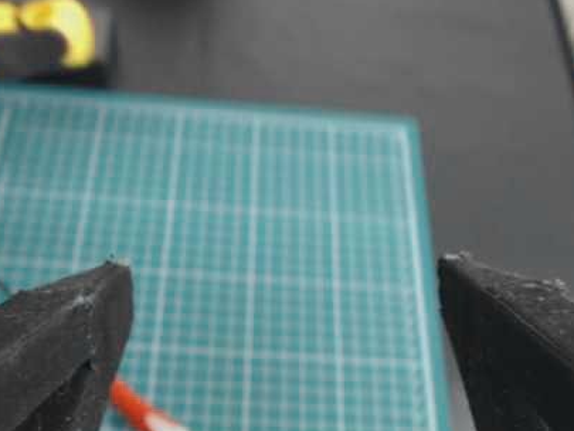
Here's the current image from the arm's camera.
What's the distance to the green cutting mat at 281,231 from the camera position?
55.2 cm.
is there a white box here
No.
